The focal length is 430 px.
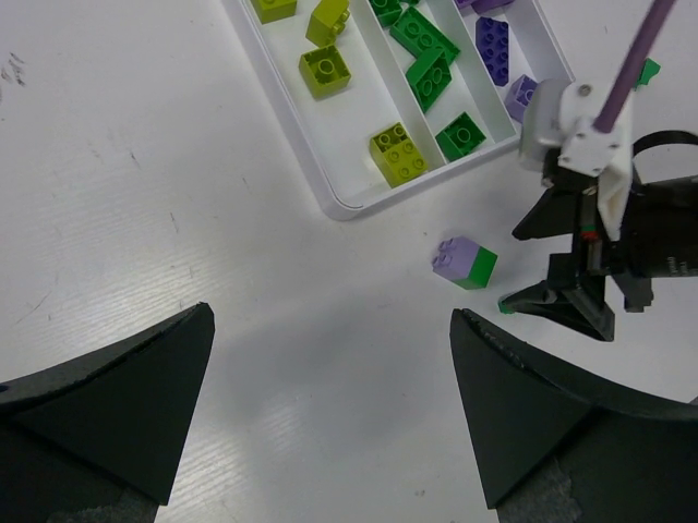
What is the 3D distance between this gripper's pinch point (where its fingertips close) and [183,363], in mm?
50

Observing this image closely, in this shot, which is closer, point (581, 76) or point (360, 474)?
point (360, 474)

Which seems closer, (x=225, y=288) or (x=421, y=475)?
(x=225, y=288)

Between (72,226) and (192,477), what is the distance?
0.685 ft

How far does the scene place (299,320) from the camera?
350 millimetres

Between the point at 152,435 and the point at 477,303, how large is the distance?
1.094 ft

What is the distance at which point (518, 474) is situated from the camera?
9.2cm

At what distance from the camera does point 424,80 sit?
14.72 inches

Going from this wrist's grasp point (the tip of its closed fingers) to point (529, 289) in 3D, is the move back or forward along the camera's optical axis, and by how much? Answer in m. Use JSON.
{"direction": "forward", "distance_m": 0.150}

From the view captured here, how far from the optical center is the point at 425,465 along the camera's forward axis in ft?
1.195

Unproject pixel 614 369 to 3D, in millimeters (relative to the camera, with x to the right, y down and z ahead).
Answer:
(268, 106, 425)

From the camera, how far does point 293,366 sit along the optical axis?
1.132 feet

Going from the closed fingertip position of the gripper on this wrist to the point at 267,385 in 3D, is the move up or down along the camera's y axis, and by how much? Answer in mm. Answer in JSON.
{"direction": "down", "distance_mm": 78}

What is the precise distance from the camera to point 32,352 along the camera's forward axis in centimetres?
30.0

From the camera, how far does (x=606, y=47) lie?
1.542 ft

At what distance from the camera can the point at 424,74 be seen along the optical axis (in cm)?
37.9

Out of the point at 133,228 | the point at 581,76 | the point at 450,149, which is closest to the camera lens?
the point at 133,228

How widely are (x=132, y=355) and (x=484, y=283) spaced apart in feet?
1.029

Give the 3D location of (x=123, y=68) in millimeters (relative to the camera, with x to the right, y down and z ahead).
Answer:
(-178, -157, 337)

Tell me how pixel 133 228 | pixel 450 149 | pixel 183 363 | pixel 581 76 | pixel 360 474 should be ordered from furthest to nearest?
pixel 581 76
pixel 450 149
pixel 360 474
pixel 133 228
pixel 183 363

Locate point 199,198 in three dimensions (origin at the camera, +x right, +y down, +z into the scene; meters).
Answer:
(-0.119, -0.052, 0.341)

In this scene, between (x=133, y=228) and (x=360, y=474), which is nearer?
(x=133, y=228)

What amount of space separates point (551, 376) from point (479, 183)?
1.142 ft

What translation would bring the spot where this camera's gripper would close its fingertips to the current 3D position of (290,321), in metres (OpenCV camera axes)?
(-0.040, 0.029, 0.199)

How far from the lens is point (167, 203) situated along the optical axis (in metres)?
0.334

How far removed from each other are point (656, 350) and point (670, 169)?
0.203 meters
